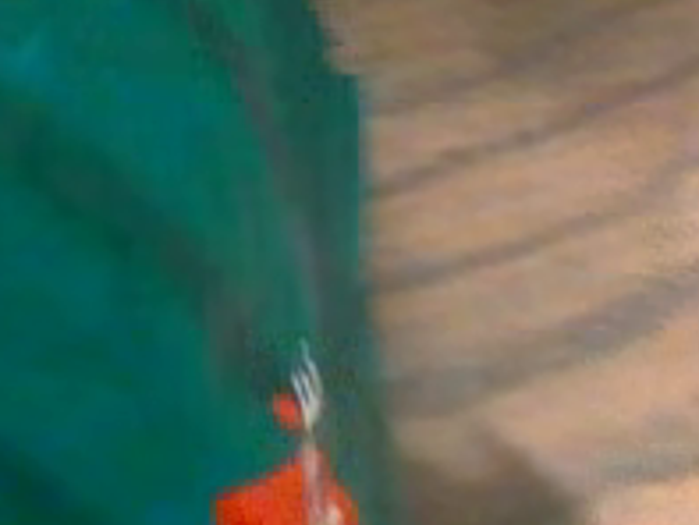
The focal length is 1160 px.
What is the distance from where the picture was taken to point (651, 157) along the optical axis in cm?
15.6

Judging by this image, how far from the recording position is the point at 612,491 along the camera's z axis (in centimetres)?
16.4

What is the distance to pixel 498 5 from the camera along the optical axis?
5.77 inches

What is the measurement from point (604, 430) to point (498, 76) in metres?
0.05

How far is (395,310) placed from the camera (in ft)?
0.49

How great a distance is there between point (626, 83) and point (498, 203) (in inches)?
0.86

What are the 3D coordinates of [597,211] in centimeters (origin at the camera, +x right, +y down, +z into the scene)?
(3.0, -0.6, 15.5)

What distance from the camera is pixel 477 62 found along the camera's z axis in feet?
0.48

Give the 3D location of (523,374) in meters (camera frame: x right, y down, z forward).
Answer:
(0.022, 0.015, 0.157)

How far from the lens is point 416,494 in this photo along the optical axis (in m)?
0.15

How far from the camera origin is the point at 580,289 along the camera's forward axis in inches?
6.17

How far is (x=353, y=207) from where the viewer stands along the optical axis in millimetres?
145

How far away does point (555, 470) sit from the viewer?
16.0cm

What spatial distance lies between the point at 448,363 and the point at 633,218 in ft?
0.10

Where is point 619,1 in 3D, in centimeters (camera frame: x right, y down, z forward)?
(3.2, -3.2, 15.1)
